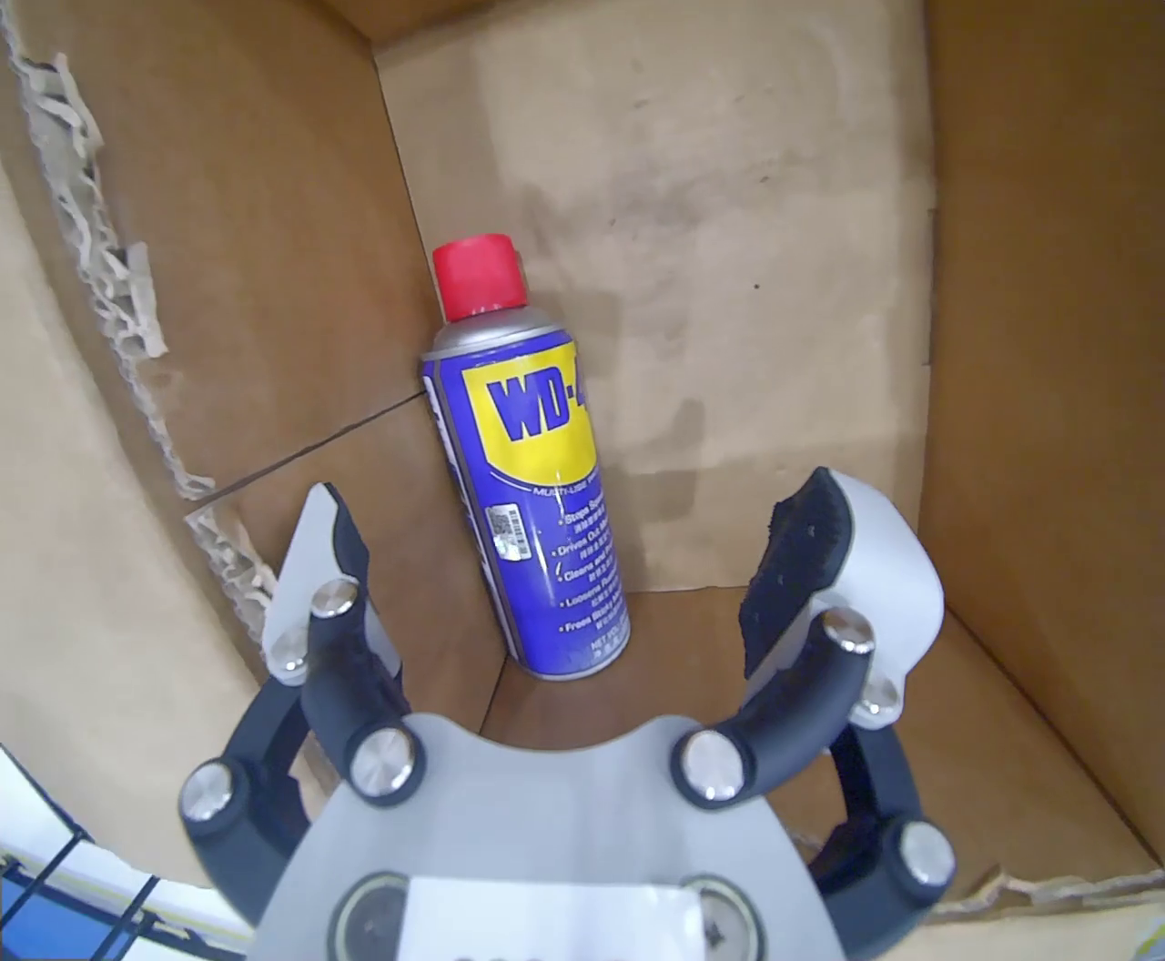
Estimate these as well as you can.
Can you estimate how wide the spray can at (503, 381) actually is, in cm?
5.9 centimeters, roughly.
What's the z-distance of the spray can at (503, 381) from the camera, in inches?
Close to 6.2 inches.
